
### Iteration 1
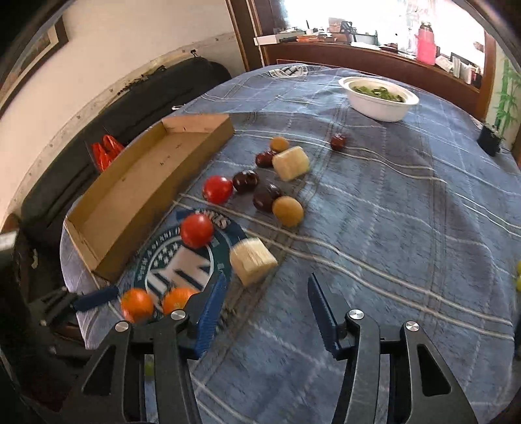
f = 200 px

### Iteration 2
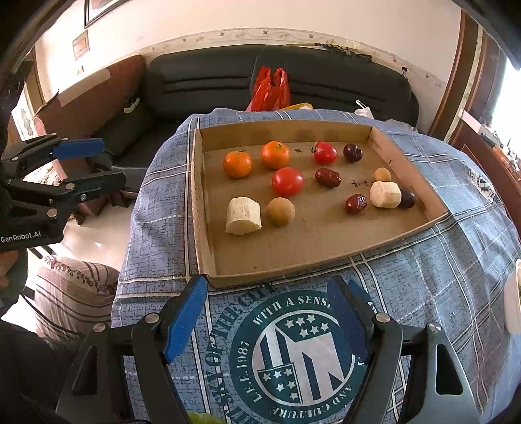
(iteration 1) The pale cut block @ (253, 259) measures 1.2 inches across.
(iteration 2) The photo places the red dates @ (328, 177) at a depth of 8.8 inches.
